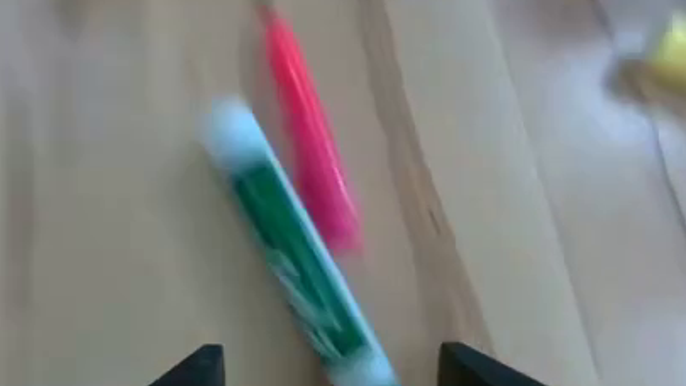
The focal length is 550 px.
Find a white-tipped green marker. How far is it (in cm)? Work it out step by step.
Pixel: (319, 310)
Endpoints: (294, 310), (347, 283)
Size in pixels = sqrt((347 - 294)**2 + (310 - 283)**2) = 59 px
True size ~ 1.7 cm
Depth = focal length * true size / size in pixels = 550 * 1.7 / 59 = 15.8 cm
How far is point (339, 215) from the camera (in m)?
0.169
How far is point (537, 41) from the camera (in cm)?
21.7
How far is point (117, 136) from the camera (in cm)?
17.5
